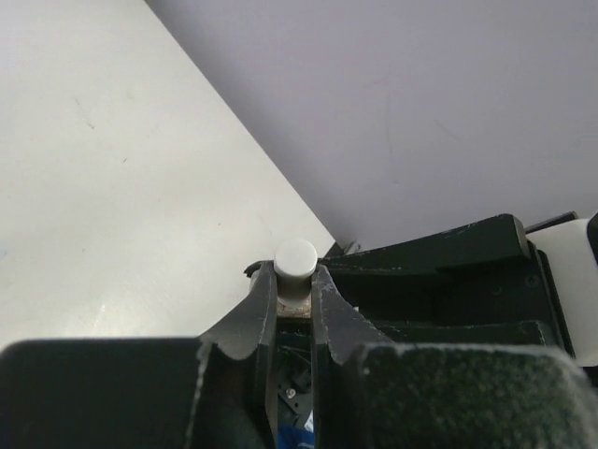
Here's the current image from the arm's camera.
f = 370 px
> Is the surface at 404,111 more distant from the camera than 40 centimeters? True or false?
true
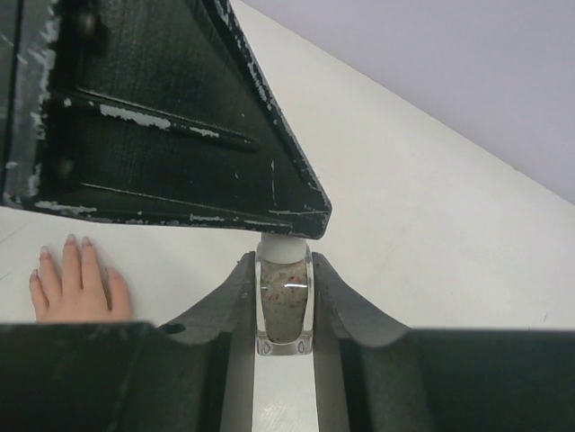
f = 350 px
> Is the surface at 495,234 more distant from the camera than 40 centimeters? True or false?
true
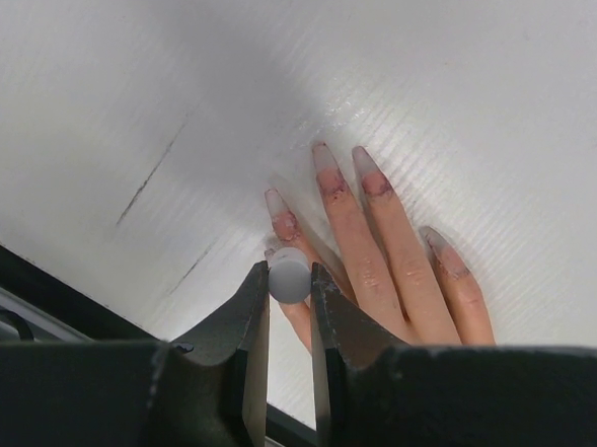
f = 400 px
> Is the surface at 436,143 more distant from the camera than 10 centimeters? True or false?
true
